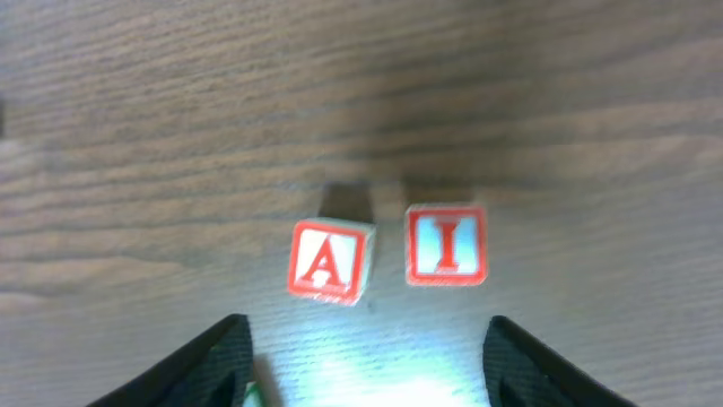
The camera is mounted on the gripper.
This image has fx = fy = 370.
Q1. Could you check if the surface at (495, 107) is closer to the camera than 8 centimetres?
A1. No.

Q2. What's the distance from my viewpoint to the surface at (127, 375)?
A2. 19.6 centimetres.

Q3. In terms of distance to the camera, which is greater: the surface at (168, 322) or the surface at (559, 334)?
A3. The surface at (168, 322).

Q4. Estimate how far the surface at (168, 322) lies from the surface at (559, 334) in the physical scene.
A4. 19.3 centimetres.

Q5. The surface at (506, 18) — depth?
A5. 16.6 centimetres.

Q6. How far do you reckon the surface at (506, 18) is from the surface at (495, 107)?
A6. 4.1 centimetres.

